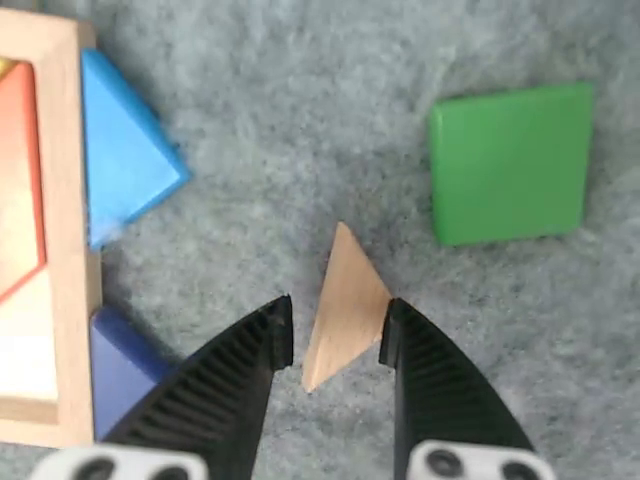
> How far is the spot at pixel x=57, y=94 away from the spot at pixel x=486, y=149 (inches)?
About 3.8 in.
> For this image, determine the depth of the small bare-wood triangle near x=345, y=305. I need it in inches.
Roughly 4.6 in.
> Compare the spot at pixel x=57, y=94 with the spot at pixel x=137, y=276: which one is closer to the camera?
The closer one is the spot at pixel x=57, y=94.
> What distance separates the spot at pixel x=227, y=347 from the camera (inches)?
I'd say 4.0 in.
> Checking: how far is the spot at pixel x=486, y=149 from my camera right now (inches)?
About 4.1 in.
> What's the 3D distance the small bare-wood triangle near x=345, y=305 to the spot at pixel x=91, y=237 (inches)?
Roughly 2.6 in in a straight line.
> Find the depth of the spot at pixel x=91, y=237. I need it in inches.
Somewhere near 4.5 in.
> Quick one: depth of the spot at pixel x=498, y=106 (inches)?
Its depth is about 4.0 in.
